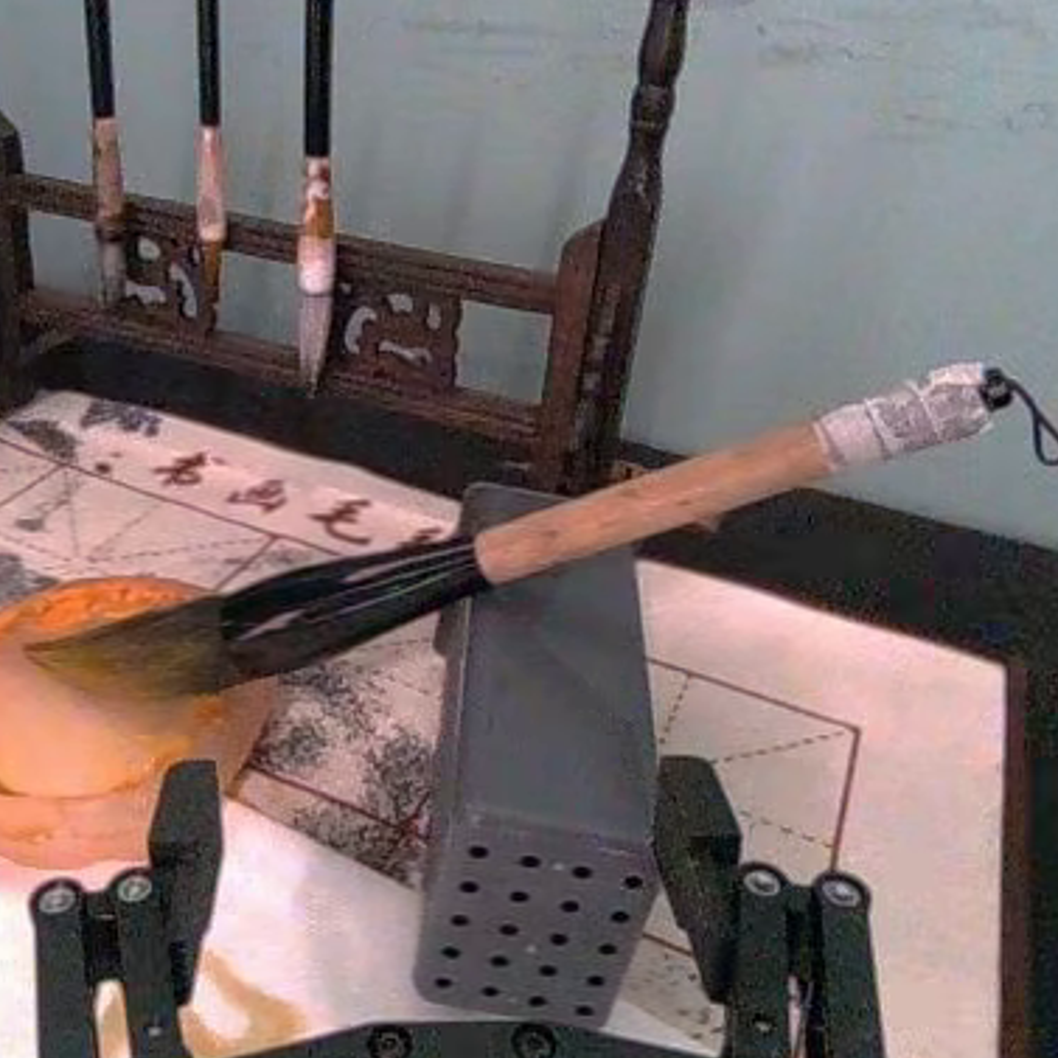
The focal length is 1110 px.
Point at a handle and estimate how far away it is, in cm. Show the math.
Location: (941, 408)
Opposite edges: (478, 553), (984, 393)
Size in pixels = √((984 - 478)² + (553 - 393)²) = 531 px
Physical size ≈ 11.1 cm
Depth = focal length · physical size / size in pixels = 1110 · 11.1 / 531 = 23.2 cm
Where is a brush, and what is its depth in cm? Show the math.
Location: (279, 624)
Opposite edges: (75, 684), (1012, 399)
Size in pixels = √((1012 - 75)² + (684 - 399)²) = 979 px
Physical size ≈ 24.1 cm
Depth = focal length · physical size / size in pixels = 1110 · 24.1 / 979 = 27.3 cm
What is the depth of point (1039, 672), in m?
0.354
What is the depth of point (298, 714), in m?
0.321
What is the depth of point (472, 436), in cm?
46.5
